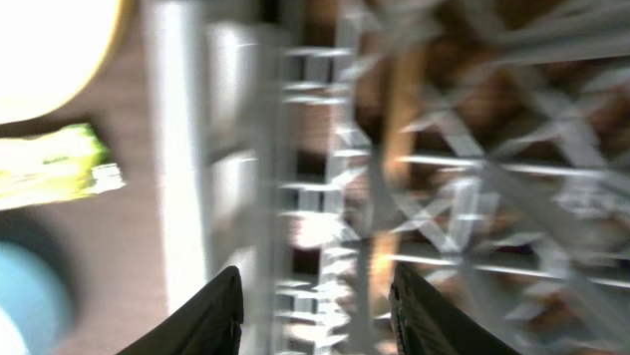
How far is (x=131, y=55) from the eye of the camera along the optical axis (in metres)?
0.176

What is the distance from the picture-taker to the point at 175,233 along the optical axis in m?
0.207

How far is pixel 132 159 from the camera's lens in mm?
195

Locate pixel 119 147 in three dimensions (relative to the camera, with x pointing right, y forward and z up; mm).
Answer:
(-119, 194, 19)

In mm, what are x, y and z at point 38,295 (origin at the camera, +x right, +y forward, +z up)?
(-190, 218, -81)

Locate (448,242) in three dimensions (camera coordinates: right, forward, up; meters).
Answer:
(0.072, 0.175, -0.035)

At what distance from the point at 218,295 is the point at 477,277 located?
0.489ft

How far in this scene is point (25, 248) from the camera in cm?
22.9

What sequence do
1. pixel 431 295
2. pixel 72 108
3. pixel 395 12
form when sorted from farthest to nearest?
pixel 72 108
pixel 395 12
pixel 431 295

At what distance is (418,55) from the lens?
15.5cm

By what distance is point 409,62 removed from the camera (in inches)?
6.15

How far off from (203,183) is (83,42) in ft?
0.486

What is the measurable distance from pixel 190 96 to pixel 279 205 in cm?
9.4

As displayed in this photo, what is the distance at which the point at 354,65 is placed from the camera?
15.3cm

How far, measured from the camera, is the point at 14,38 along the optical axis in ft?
0.591

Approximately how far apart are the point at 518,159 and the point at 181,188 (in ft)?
0.508

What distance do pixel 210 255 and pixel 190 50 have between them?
2.32 inches

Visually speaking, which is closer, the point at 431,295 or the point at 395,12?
the point at 431,295

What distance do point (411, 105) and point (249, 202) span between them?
0.089m

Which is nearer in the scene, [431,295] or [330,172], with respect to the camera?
[431,295]

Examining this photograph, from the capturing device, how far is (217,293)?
0.244ft

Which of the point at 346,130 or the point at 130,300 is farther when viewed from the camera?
the point at 130,300

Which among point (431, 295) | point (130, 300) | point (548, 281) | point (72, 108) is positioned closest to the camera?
point (431, 295)
